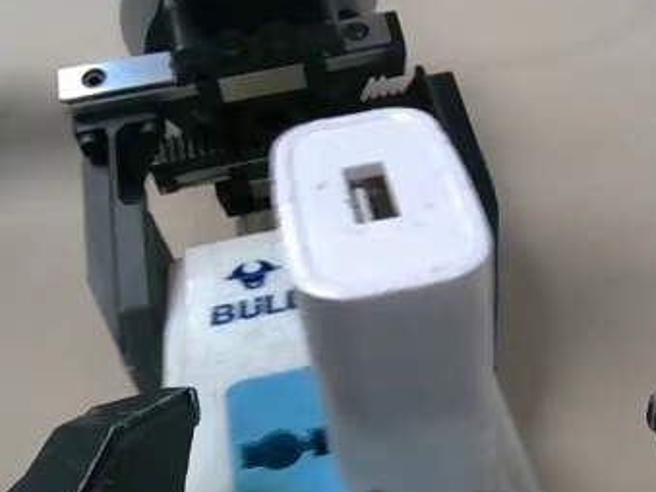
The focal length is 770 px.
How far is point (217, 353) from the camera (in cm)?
14.3
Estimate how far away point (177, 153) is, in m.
0.18
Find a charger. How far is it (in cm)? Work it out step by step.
Pixel: (386, 305)
Edge pixels: (308, 341), (493, 294)
Size in the image = sqrt((493 - 308)^2 + (341 - 294)^2) = 191 px
True size ≈ 2.3 cm
Distance from the camera = focal length * true size / size in the image = 770 * 2.3 / 191 = 9.3 cm
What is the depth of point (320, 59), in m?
0.16
